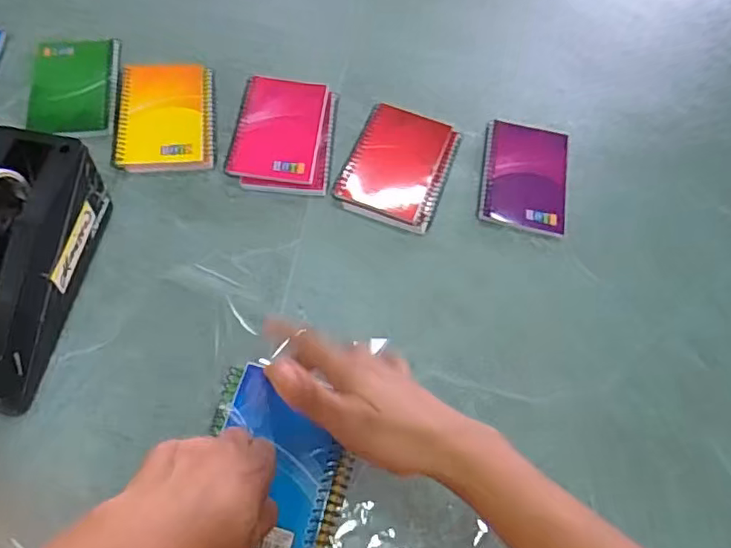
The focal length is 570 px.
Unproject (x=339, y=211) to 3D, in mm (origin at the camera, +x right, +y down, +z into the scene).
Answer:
(-25, -60, 544)

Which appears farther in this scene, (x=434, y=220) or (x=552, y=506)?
(x=434, y=220)

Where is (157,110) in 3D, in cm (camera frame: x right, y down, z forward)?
(-20.8, -16.4, 56.0)

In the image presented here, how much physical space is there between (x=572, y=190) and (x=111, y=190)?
44.9cm

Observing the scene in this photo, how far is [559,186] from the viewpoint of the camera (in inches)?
23.14

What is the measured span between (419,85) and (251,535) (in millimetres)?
506

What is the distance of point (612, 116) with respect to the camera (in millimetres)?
651

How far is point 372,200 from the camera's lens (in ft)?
1.810

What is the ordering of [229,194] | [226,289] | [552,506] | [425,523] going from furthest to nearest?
[229,194]
[226,289]
[425,523]
[552,506]

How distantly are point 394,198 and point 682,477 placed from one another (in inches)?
12.99

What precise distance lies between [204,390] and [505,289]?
27.4 cm

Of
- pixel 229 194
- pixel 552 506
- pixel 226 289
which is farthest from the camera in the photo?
pixel 229 194

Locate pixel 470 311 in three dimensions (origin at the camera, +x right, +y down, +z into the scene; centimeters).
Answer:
(9.1, 3.3, 50.7)

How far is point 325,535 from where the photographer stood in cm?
37.1

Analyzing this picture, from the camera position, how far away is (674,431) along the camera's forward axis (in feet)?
1.538

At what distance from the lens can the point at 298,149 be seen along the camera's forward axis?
0.564 metres

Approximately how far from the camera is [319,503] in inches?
14.39

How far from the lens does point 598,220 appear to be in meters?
0.566

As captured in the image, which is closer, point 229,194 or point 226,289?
point 226,289

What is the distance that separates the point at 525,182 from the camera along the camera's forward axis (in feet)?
1.903

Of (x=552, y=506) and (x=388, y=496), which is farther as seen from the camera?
(x=388, y=496)

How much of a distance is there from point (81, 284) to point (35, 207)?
8.8 centimetres

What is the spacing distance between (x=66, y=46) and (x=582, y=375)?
24.41 inches
